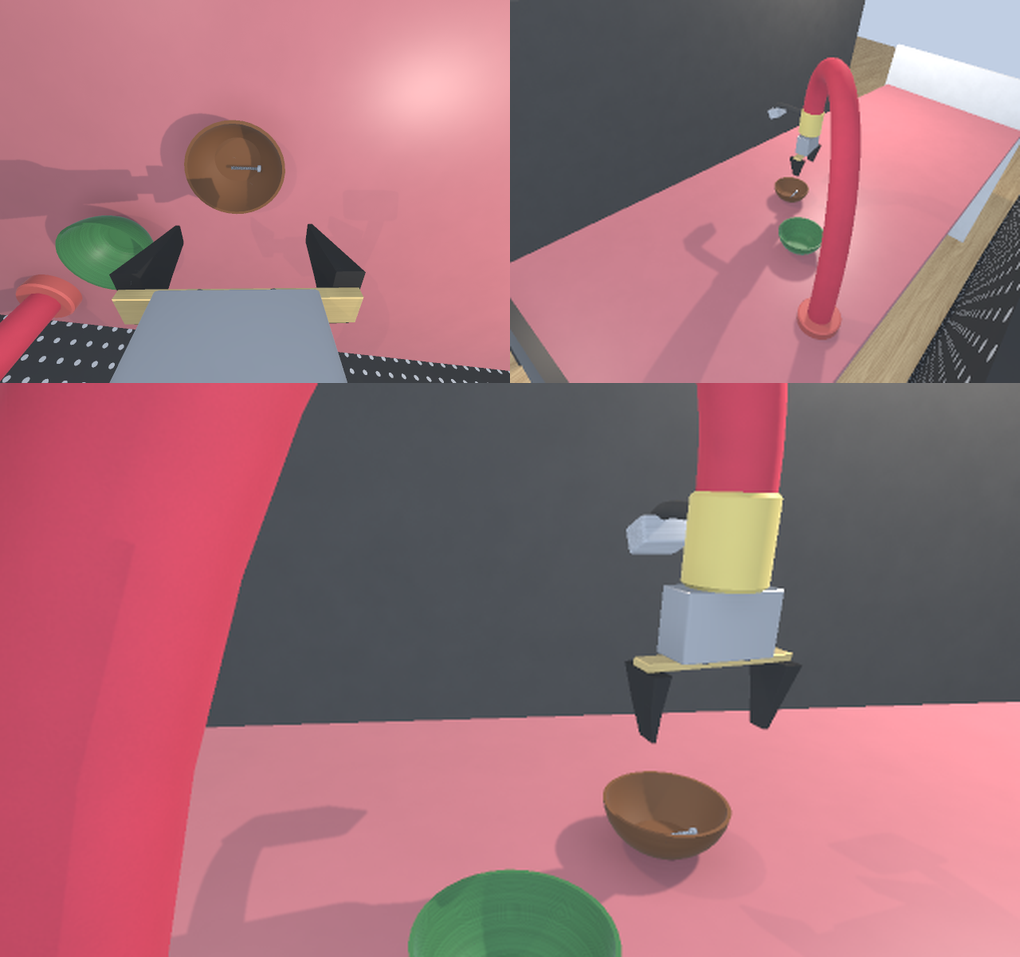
Estimate, in the real 3D scene, the distance from the spot at pixel (474, 90) to the spot at pixel (85, 309). Answer in cm. Format: JSON
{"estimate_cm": 64}
Estimate, in the real 3D scene, the distance from the bolt located at (247, 168) to the bowl located at (235, 152). Answer in cm. Format: JSON
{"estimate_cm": 2}
Estimate, in the real 3D scene, the distance from the spot at pixel (27, 7) to the spot at pixel (464, 45). Answer in cm. Format: JSON
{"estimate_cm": 38}
Estimate, in the real 3D scene, the distance from the spot at pixel (76, 283) to the spot at pixel (440, 160). Answer in cm. Format: JSON
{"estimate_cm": 56}
